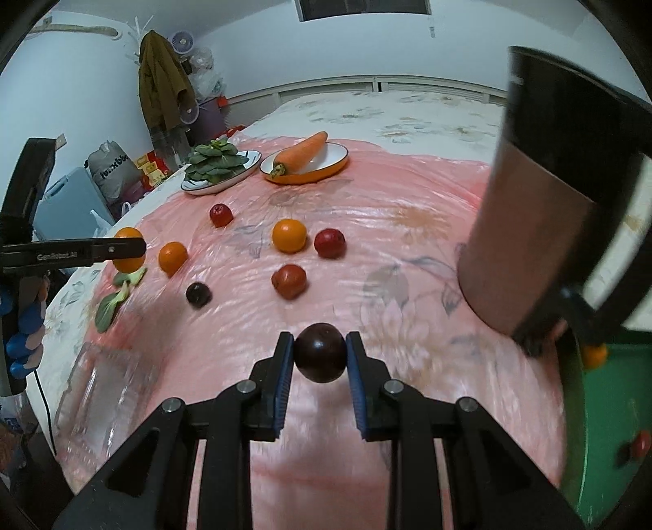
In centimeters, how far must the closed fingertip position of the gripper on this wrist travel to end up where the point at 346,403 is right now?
6.5

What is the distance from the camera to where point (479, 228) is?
196 mm

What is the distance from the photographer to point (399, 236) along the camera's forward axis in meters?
0.277

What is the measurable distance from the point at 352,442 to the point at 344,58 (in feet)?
6.594

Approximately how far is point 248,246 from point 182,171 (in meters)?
0.521

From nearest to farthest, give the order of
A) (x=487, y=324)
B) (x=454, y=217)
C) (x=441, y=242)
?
(x=487, y=324)
(x=441, y=242)
(x=454, y=217)

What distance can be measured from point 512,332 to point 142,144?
7.088 ft

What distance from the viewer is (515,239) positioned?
0.144 meters

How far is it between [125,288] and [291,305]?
10.20 inches

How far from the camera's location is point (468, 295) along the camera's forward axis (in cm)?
21.7

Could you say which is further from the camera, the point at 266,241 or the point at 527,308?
the point at 266,241

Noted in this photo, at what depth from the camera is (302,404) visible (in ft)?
0.532

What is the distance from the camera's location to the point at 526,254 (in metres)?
0.139

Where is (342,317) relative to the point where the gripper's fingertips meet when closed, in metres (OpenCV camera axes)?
(0.019, 0.001, 0.083)

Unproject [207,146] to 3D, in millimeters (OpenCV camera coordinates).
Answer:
(-228, -260, 430)

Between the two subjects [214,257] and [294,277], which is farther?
[214,257]

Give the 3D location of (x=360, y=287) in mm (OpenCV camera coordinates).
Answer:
(39, 13, 234)

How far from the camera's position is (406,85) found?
4.345 ft

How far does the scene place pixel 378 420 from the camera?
0.221ft

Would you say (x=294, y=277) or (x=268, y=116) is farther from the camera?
(x=268, y=116)

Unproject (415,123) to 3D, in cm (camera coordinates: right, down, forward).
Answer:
(27.9, -43.1, 59.1)

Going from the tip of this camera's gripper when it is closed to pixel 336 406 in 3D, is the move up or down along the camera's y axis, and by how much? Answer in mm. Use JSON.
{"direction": "down", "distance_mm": 56}

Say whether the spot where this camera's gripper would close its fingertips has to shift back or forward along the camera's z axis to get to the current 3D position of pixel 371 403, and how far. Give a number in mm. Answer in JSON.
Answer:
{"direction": "back", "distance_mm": 56}

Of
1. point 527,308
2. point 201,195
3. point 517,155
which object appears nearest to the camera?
point 517,155

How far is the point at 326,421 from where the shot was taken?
0.496ft

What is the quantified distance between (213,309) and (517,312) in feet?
0.946

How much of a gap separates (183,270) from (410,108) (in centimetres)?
91.4
